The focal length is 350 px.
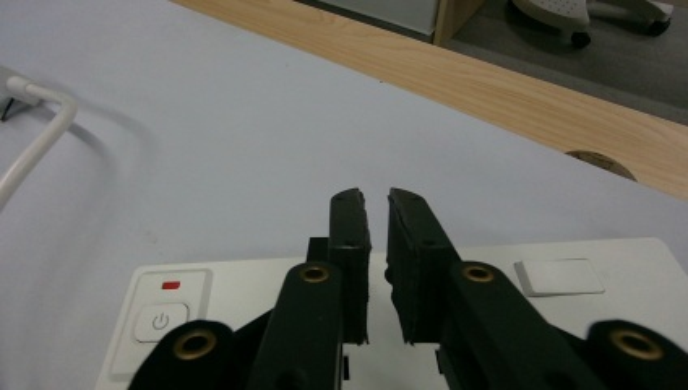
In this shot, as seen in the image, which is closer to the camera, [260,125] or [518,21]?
[260,125]

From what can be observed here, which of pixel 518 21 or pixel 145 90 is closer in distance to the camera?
pixel 145 90

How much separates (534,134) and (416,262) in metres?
0.216

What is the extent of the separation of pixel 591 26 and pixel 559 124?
64.92 inches

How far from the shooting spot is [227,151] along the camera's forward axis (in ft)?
0.694

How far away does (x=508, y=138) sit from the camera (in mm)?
212

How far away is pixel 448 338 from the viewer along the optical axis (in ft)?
0.233

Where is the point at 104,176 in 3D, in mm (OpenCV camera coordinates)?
(-138, -11, 203)

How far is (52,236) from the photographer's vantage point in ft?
0.587

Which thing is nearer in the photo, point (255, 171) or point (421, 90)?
point (255, 171)

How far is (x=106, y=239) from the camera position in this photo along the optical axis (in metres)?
0.177

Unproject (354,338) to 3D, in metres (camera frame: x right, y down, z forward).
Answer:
(0.002, 0.032, 0.078)

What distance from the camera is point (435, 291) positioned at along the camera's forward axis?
0.242ft

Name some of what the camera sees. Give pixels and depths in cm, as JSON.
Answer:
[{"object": "white rocker switch", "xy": [559, 277], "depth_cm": 13.1}]

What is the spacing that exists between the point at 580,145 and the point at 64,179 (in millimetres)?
325

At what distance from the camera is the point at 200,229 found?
179mm

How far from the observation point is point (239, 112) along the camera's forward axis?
0.766 feet

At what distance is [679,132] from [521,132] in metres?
0.106
